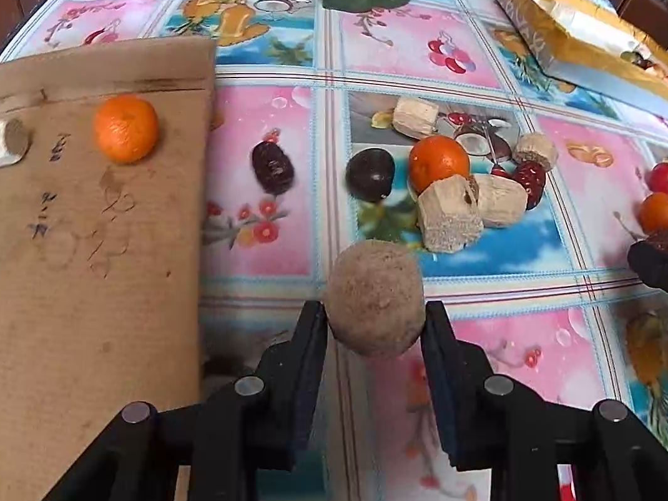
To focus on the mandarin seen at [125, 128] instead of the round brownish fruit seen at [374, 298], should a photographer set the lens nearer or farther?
farther

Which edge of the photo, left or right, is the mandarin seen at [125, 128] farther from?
right

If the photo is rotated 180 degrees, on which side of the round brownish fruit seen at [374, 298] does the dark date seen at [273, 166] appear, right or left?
right

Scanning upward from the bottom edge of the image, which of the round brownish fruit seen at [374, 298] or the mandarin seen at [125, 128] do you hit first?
the round brownish fruit

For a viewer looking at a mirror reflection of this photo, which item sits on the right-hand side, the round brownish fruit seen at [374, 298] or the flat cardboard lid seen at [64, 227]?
the flat cardboard lid

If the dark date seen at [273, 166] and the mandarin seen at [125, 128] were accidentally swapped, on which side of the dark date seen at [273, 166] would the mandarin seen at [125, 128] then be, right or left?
right

